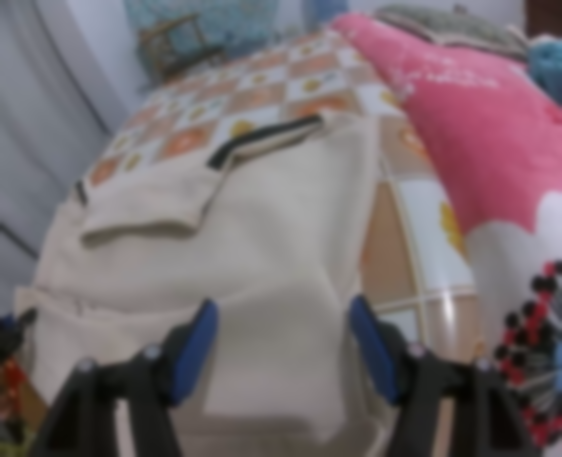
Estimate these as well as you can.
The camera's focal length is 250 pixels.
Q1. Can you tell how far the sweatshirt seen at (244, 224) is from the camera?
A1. 18.0 cm

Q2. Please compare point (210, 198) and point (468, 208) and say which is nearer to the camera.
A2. point (468, 208)

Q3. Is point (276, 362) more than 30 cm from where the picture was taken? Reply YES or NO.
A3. NO

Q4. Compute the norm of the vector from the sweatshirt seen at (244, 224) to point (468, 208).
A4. 17.2 cm

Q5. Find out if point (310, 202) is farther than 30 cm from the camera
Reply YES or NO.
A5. NO

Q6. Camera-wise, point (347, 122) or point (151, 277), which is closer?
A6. point (151, 277)

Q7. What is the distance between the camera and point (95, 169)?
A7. 39.2 cm

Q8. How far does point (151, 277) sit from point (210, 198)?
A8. 8.1 cm

